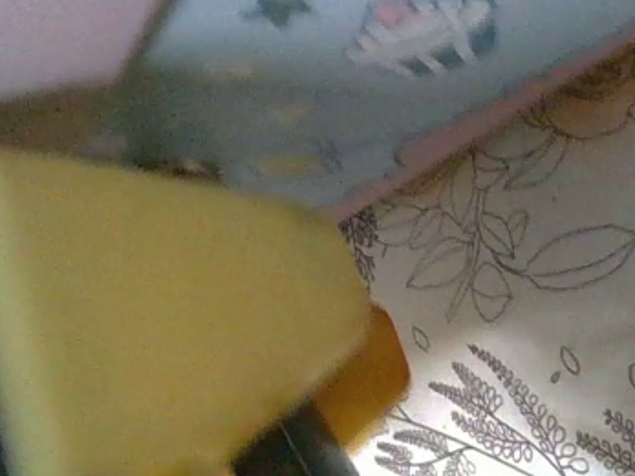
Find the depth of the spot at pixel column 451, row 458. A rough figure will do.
Approximately 5 inches
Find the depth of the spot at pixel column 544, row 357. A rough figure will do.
Approximately 4 inches
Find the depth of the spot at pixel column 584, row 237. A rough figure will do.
Approximately 4 inches
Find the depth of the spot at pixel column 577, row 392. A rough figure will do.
Approximately 4 inches
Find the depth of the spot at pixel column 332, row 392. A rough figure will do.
Approximately 4 inches
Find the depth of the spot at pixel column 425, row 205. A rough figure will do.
Approximately 5 inches
